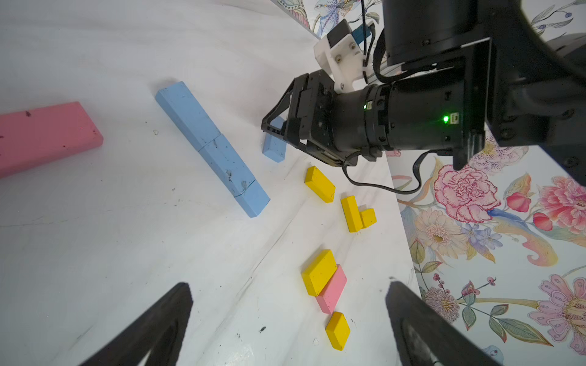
**If the camera image is displayed rotated a half-turn, which side, left or right, would the light blue block seen at (180, 104) be on relative to the yellow block seen at (318, 273)?**
right

**Should a gripper that must stay clear of the yellow block seen at (318, 273) avoid moving right from the light blue block seen at (180, 104), as seen by the camera?**
yes

